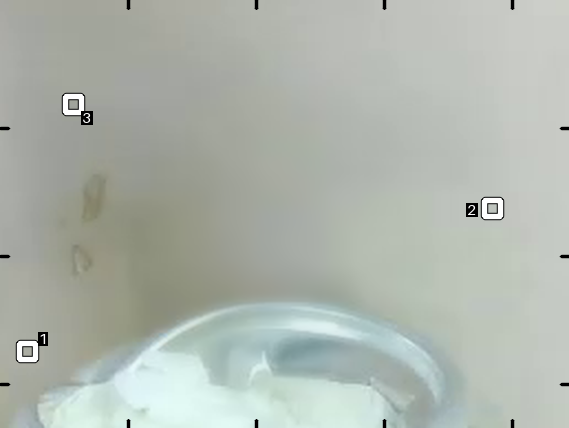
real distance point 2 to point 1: 0.12 m
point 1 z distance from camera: 0.17 m
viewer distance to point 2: 0.19 m
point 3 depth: 0.17 m
